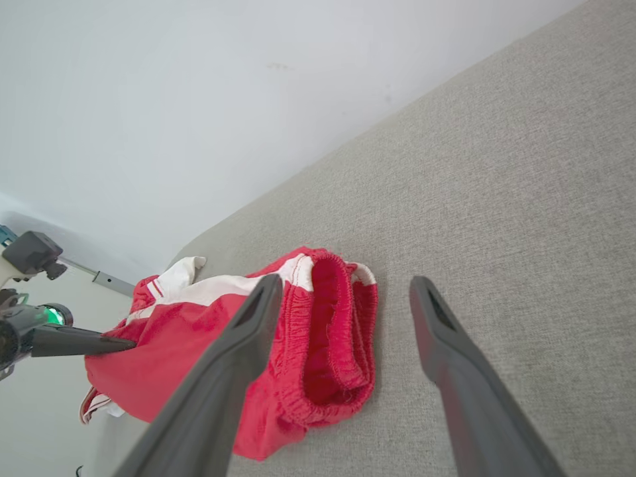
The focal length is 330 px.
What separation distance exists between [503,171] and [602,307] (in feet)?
0.361

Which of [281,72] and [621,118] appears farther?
[281,72]

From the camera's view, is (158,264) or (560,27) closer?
(560,27)

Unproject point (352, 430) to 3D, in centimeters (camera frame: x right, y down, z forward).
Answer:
(2.2, 12.6, 21.0)

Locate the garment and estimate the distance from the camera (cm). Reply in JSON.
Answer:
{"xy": [324, 345], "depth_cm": 20.7}

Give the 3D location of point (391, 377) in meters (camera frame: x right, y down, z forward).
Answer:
(0.046, 0.089, 0.204)

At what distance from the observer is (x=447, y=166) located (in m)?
0.257

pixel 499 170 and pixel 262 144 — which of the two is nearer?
pixel 499 170

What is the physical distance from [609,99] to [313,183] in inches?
12.10

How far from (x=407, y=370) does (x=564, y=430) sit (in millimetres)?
86

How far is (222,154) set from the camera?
0.806 metres

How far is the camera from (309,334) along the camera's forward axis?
204 mm

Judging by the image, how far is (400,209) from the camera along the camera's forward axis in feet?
0.886

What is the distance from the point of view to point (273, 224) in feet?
1.385

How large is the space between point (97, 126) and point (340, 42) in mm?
609

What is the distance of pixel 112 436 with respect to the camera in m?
0.481

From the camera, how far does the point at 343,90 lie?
0.622 metres

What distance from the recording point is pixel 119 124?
78.0 centimetres
